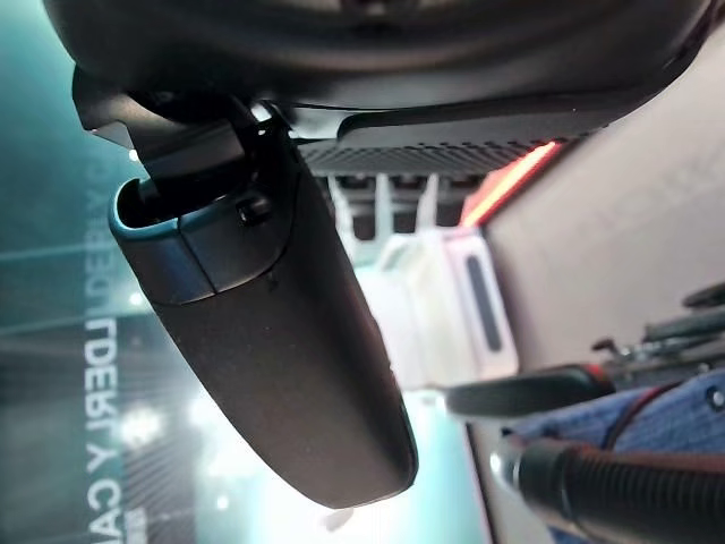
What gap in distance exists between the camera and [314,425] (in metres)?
0.072

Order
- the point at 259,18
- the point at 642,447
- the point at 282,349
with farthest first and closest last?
the point at 642,447, the point at 282,349, the point at 259,18

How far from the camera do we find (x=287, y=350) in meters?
0.064

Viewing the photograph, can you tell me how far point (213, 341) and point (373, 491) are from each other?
5.3 cm

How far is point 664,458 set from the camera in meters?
0.066

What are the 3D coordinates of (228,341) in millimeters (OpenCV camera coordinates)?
(-24, 11, 62)

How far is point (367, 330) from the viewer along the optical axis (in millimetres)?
72

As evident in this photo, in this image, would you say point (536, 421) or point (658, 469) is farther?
point (536, 421)

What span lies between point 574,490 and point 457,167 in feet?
0.258

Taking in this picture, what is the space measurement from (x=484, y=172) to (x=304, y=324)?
5.9cm

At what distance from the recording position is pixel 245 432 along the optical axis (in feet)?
0.236

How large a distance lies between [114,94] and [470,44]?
49mm

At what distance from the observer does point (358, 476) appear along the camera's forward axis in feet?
0.258

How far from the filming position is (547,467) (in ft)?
0.270

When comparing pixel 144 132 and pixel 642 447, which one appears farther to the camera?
pixel 642 447

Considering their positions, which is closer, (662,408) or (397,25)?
(397,25)

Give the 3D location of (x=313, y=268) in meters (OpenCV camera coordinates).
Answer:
(-0.009, -0.003, 0.062)

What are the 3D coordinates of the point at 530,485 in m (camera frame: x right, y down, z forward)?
(0.042, 0.050, 0.084)

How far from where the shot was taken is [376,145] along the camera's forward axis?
6.5 cm

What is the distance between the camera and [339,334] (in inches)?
2.64

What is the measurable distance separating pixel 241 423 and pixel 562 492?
0.074 m

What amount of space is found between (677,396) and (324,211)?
0.190 metres

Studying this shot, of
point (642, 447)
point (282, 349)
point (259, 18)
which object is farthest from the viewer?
point (642, 447)
